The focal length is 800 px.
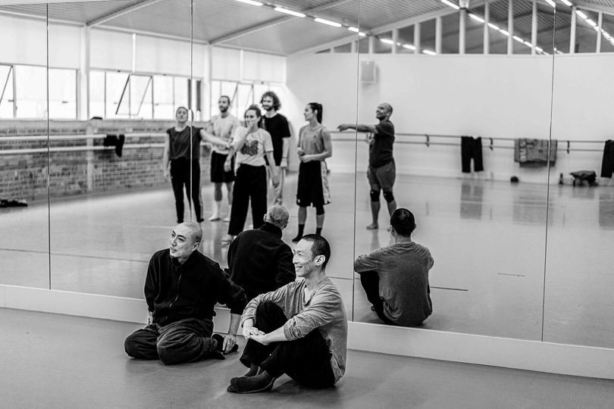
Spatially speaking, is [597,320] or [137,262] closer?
[597,320]

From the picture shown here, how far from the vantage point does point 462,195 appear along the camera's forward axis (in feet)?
17.3

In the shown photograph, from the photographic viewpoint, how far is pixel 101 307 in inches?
231

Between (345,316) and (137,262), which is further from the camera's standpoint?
(137,262)

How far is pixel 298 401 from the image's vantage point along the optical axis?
4.11 meters

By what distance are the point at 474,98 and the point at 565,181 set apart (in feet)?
2.61

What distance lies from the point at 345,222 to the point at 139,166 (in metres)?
2.55

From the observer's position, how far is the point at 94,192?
28.0 ft

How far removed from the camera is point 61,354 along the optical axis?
16.0 ft

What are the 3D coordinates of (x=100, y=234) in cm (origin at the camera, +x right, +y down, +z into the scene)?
(-211, 31, 816)

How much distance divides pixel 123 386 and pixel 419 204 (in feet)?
7.76

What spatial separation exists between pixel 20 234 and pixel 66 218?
1.89ft

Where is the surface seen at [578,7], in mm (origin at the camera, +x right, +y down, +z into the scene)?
(1686, -1225, 4945)

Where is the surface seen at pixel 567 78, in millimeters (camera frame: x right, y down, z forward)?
(1646, -798, 5039)

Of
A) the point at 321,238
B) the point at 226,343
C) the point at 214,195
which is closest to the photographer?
the point at 321,238

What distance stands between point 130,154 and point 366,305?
3553 millimetres

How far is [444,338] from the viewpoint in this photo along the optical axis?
4.92 meters

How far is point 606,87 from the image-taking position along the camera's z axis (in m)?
4.88

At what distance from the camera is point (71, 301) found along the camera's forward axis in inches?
235

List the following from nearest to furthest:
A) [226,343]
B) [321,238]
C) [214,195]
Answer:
[321,238] → [226,343] → [214,195]

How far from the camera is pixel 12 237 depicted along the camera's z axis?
8117 mm

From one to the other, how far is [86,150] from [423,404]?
5410 mm
